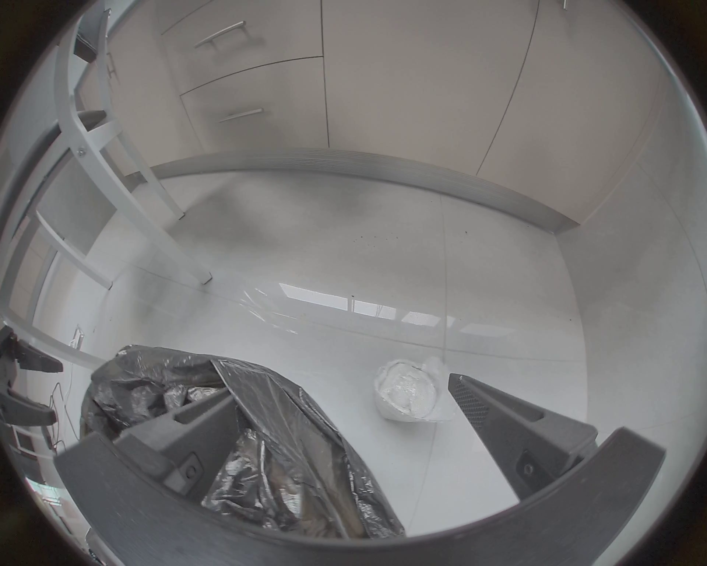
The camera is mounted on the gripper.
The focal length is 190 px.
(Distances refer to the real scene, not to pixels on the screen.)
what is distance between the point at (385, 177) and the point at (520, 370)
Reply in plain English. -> 0.601 m or so.
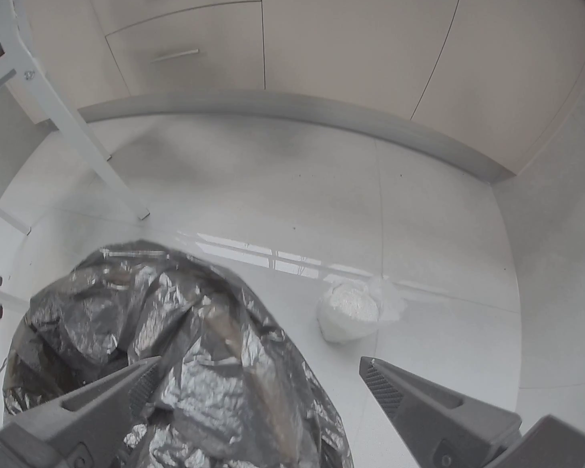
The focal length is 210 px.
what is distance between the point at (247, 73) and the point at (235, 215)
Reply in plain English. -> 0.378 m or so.
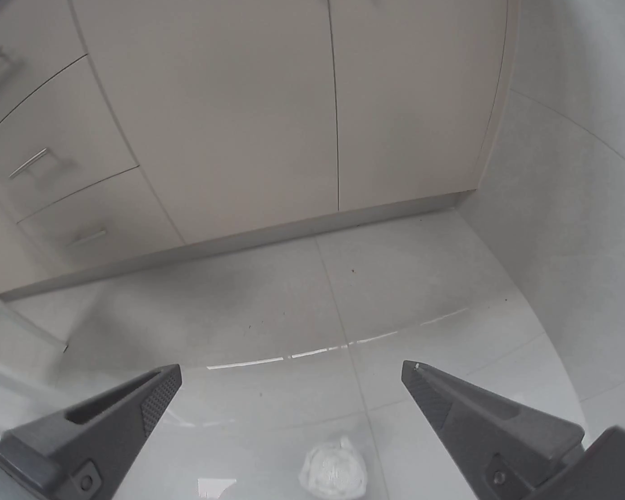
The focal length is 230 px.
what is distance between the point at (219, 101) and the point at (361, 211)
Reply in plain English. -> 0.448 m or so.
